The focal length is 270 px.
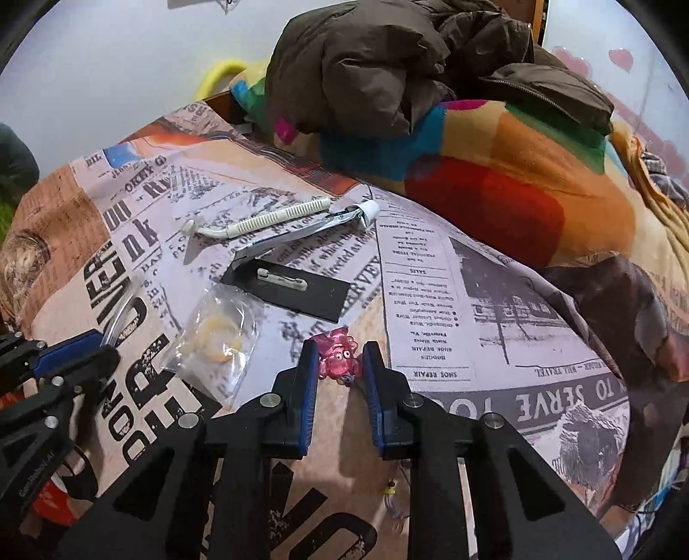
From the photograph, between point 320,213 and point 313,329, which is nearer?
point 313,329

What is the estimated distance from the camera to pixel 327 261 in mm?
161

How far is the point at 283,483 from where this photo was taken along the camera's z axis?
0.090m

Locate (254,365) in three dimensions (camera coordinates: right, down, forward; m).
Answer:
(-0.040, 0.039, 0.122)

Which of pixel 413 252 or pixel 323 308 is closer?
pixel 323 308

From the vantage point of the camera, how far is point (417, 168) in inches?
10.05

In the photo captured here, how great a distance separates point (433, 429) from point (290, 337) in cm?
8.6

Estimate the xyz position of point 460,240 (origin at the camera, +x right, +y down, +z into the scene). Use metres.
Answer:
(0.094, -0.034, 0.185)

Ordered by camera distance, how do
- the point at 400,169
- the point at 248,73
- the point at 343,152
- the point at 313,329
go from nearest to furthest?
1. the point at 313,329
2. the point at 400,169
3. the point at 343,152
4. the point at 248,73

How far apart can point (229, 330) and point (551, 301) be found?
9.02 inches

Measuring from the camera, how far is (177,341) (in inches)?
5.02

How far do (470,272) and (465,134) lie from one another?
154 millimetres

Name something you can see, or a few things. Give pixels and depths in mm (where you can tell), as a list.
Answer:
- beaded string [390,487]
- brown puffer jacket [388,60]: 155 mm
- white clip [293,287]: 145 mm
- multicoloured blanket [495,190]: 210 mm
- newspaper-print bedsheet [431,267]: 160 mm
- squeezed toothpaste tube [310,228]: 155 mm

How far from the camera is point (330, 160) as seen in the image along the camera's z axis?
32.4 cm

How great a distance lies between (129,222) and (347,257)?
0.705 ft

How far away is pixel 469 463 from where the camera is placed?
6.1 centimetres

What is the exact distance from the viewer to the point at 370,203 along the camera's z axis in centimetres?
17.3

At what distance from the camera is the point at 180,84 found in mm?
714
